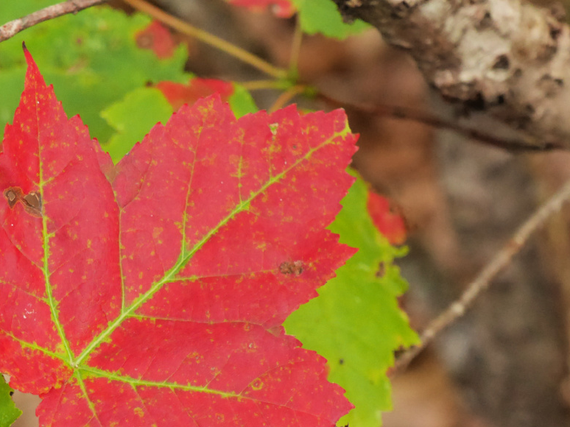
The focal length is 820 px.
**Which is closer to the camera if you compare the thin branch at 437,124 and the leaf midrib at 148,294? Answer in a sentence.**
The leaf midrib is in front.

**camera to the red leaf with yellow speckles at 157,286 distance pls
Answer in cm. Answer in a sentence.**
The red leaf with yellow speckles at 157,286 sits about 13.8 cm away.

